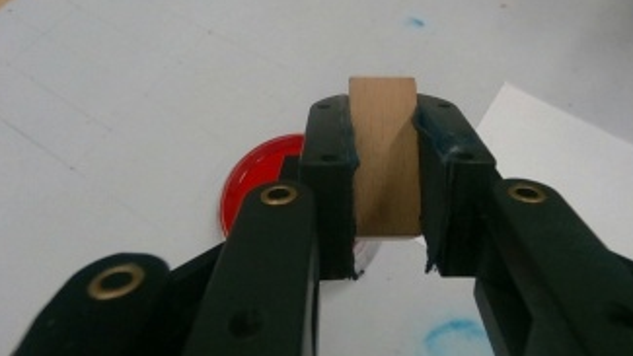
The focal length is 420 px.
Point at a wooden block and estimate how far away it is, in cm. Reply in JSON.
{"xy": [382, 96], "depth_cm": 10.0}
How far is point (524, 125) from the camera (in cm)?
23.9
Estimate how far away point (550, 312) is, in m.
0.055
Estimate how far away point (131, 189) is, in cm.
23.4
